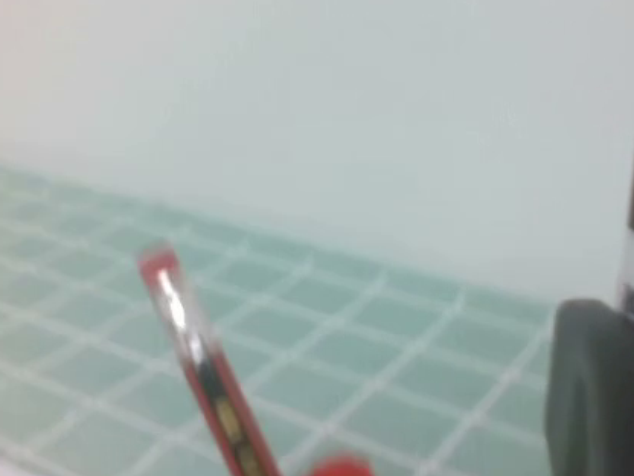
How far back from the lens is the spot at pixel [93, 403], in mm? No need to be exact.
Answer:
430 mm
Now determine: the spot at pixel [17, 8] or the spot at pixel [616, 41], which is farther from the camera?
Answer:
the spot at pixel [17, 8]
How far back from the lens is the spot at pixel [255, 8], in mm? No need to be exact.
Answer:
535 mm
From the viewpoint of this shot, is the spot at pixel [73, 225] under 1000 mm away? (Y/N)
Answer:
Y
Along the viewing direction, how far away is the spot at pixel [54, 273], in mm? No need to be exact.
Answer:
561 mm
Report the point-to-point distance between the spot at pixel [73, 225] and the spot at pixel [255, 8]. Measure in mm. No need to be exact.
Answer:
205 mm
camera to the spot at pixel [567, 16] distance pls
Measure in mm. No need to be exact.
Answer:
435 mm
